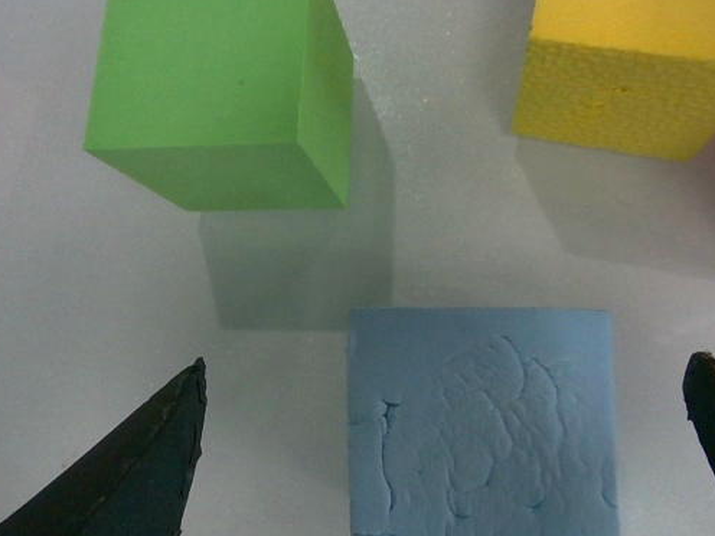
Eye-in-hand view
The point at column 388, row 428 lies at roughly 127 millimetres from the camera.
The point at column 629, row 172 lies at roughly 195 millimetres from the camera.
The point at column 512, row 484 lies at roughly 122 millimetres from the camera.
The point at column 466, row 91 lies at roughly 210 millimetres from the camera.
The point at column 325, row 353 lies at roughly 202 millimetres from the camera.
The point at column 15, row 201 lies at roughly 235 millimetres from the camera.
